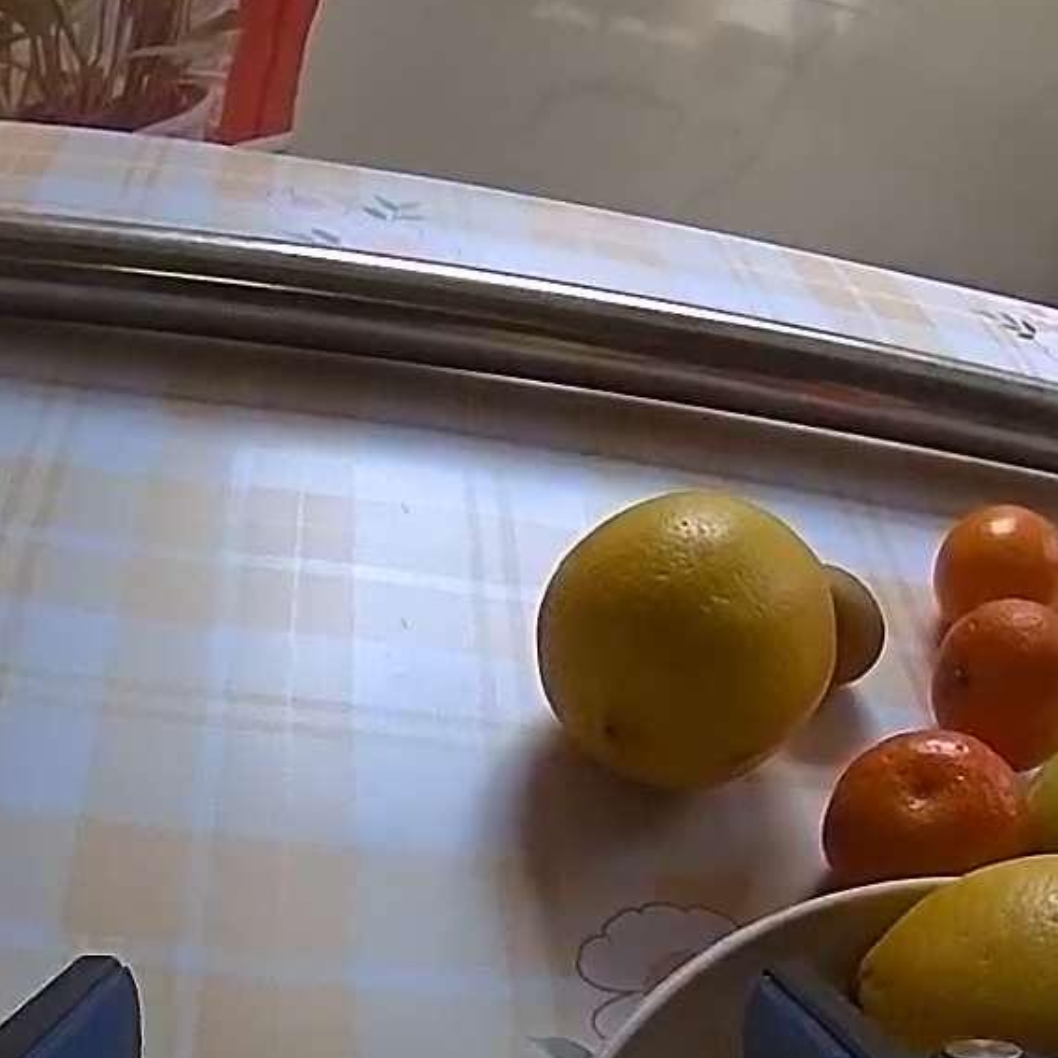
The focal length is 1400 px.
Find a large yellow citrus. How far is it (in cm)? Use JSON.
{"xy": [683, 635], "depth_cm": 24.4}
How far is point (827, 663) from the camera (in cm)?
26.1
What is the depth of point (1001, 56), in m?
1.377
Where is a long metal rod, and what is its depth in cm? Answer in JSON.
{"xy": [83, 273], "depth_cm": 34.5}
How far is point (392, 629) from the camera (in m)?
0.295
